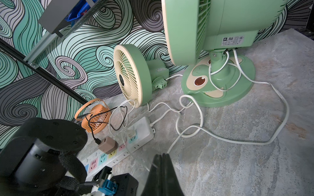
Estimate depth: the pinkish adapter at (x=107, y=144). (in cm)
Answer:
Close to 34.7 cm.
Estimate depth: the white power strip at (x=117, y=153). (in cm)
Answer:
Close to 35.7 cm.
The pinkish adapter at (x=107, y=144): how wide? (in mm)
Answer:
About 53 mm, judging by the image.
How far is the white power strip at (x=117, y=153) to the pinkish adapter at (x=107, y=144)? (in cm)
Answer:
I'd say 4.4 cm.
